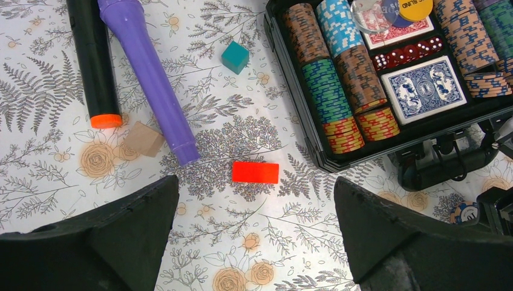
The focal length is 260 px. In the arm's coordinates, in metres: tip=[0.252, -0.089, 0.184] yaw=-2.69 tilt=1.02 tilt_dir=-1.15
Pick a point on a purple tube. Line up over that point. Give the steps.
Purple tube: pixel (121, 12)
Spot straight below the gripper: (249, 184)
Gap right in the image ≈ -0.148 m
Gap up in the image ≈ 0.193 m
Image right, in the arm's axes = (cos(yaw), sin(yaw)) = (cos(-2.69), sin(-2.69)) = (-0.900, -0.436)
Image up, in the arm's axes = (-sin(yaw), cos(yaw)) = (0.436, -0.900)
Move = gap right · image right + gap up · image up = -0.148 · (-0.900, -0.436) + 0.193 · (0.436, -0.900) = (0.217, -0.109) m
Target = tip + move = (0.252, -0.089) + (0.217, -0.109) = (0.469, -0.198) m
Distance to move = √(0.217² + (-0.109)²) = 0.243 m
Lined up before the move (within 0.02 m)? 0.243 ≥ 0.02, so no
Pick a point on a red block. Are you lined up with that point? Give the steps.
Red block: pixel (250, 172)
Spot straight below the gripper: (249, 184)
Gap right in the image ≈ 0.001 m
Gap up in the image ≈ 0.014 m
Image right, in the arm's axes = (cos(yaw), sin(yaw)) = (cos(-2.69), sin(-2.69)) = (-0.900, -0.436)
Image up, in the arm's axes = (-sin(yaw), cos(yaw)) = (0.436, -0.900)
Move = gap right · image right + gap up · image up = 0.001 · (-0.900, -0.436) + 0.014 · (0.436, -0.900) = (0.005, -0.013) m
Target = tip + move = (0.252, -0.089) + (0.005, -0.013) = (0.257, -0.102) m
Distance to move = √(0.005² + (-0.013)²) = 0.014 m
Lined up (within 0.02 m)? 0.014 < 0.02, so yes
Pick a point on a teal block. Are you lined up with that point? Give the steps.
Teal block: pixel (236, 54)
Spot straight below the gripper: (249, 184)
Gap right in the image ≈ -0.018 m
Gap up in the image ≈ 0.154 m
Image right, in the arm's axes = (cos(yaw), sin(yaw)) = (cos(-2.69), sin(-2.69)) = (-0.900, -0.436)
Image up, in the arm's axes = (-sin(yaw), cos(yaw)) = (0.436, -0.900)
Move = gap right · image right + gap up · image up = -0.018 · (-0.900, -0.436) + 0.154 · (0.436, -0.900) = (0.083, -0.131) m
Target = tip + move = (0.252, -0.089) + (0.083, -0.131) = (0.335, -0.220) m
Distance to move = √(0.083² + (-0.131)²) = 0.155 m
Lined up (within 0.02 m)? 0.155 ≥ 0.02, so no
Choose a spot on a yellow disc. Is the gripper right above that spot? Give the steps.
Yellow disc: pixel (414, 16)
Spot straight below the gripper: (249, 184)
Gap right in the image ≈ 0.203 m
Gap up in the image ≈ 0.206 m
Image right, in the arm's axes = (cos(yaw), sin(yaw)) = (cos(-2.69), sin(-2.69)) = (-0.900, -0.436)
Image up, in the arm's axes = (-sin(yaw), cos(yaw)) = (0.436, -0.900)
Move = gap right · image right + gap up · image up = 0.203 · (-0.900, -0.436) + 0.206 · (0.436, -0.900) = (-0.093, -0.274) m
Target = tip + move = (0.252, -0.089) + (-0.093, -0.274) = (0.159, -0.363) m
Distance to move = √((-0.093)² + (-0.274)²) = 0.289 m
Lined up (within 0.02 m)? 0.289 ≥ 0.02, so no
